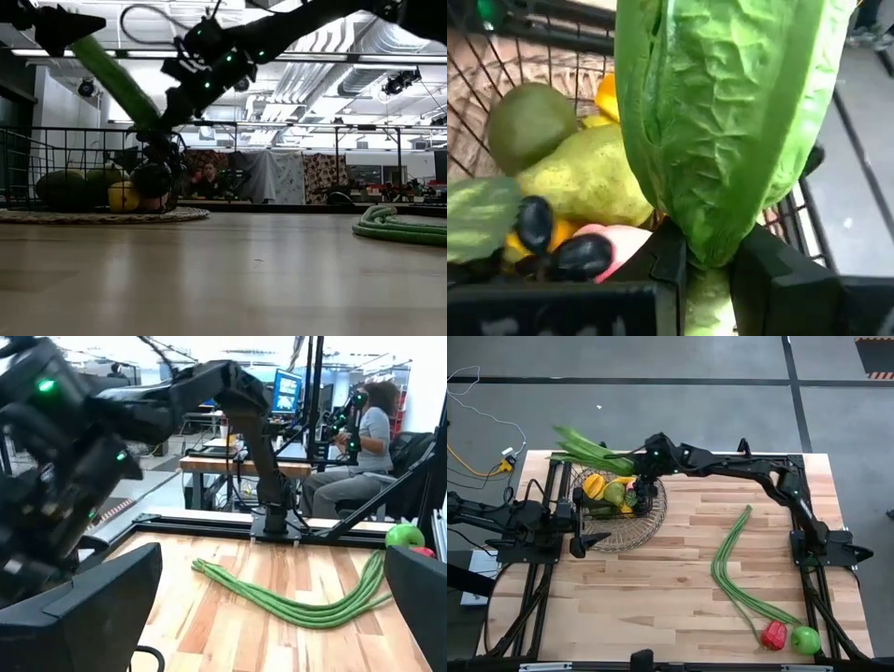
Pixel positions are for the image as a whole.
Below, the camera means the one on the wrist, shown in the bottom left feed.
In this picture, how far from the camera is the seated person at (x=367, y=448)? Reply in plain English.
Approximately 75.3 inches.
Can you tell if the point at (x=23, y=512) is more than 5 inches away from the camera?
Yep.
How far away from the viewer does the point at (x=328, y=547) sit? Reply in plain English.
Depth: 27.8 inches.
